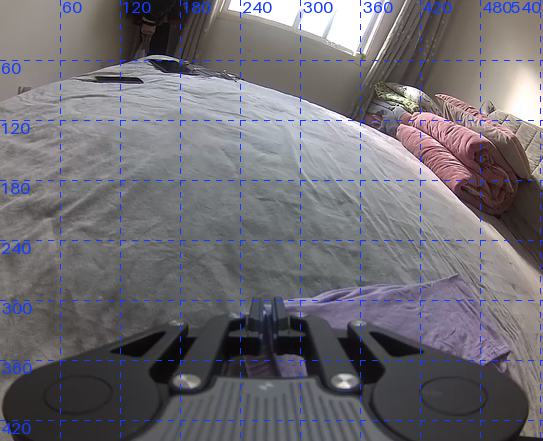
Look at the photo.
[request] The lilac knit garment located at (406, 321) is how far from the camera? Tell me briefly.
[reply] Close to 22.9 cm.
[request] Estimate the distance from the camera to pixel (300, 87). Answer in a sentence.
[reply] I'd say 225.3 cm.
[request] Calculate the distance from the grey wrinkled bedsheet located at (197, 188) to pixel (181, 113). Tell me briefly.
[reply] 31.1 cm
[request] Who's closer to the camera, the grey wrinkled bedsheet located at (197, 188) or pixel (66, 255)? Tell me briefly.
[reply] pixel (66, 255)
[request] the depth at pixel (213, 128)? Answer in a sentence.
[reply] It's about 49.9 cm away.
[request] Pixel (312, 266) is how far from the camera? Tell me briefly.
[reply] Maybe 26.4 cm.
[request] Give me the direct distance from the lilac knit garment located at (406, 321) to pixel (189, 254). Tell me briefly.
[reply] Approximately 21.6 cm.
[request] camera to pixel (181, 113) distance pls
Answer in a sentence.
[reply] It's about 52.7 cm away.
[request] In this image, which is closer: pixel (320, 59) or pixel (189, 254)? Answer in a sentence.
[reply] Pixel (189, 254) is closer.
